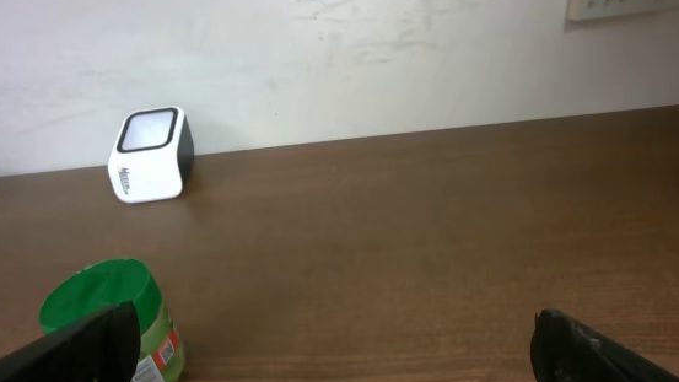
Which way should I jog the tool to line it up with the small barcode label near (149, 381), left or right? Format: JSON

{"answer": "left"}

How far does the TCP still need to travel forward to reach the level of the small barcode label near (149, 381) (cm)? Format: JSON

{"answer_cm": 10.6}

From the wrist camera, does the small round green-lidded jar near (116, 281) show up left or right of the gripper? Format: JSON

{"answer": "left"}

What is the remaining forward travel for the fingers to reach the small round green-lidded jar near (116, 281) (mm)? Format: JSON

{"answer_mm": 135}

